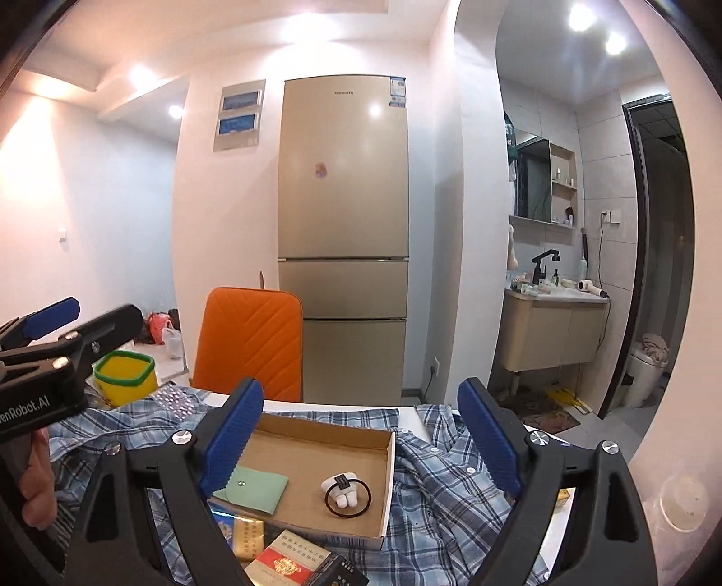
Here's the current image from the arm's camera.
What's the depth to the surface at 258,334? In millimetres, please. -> 696 mm.
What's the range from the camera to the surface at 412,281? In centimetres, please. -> 160.6 cm.
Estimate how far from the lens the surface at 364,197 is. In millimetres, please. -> 999 mm.
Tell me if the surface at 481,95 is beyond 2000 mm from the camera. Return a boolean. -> False
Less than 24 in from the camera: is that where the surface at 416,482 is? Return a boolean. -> True
